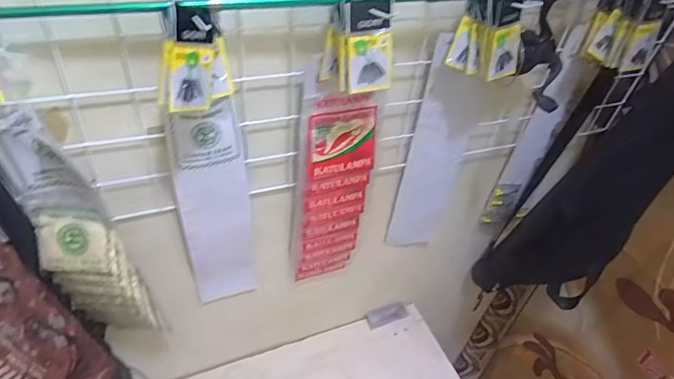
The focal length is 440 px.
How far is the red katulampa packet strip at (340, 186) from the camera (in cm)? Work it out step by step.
Edges: (341, 95), (323, 274)
Actual size ≈ 27.3 cm
Apparent size = √((341 − 323)² + (274 − 95)²) = 180 px
Depth = focal length × actual size / apparent size = 440 × 27.3 / 180 = 66.7 cm
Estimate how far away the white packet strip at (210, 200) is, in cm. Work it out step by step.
Edges: (199, 112), (225, 297)
Actual size ≈ 25.9 cm
Apparent size = √((225 − 199)² + (297 − 112)²) = 187 px
Depth = focal length × actual size / apparent size = 440 × 25.9 / 187 = 60.9 cm
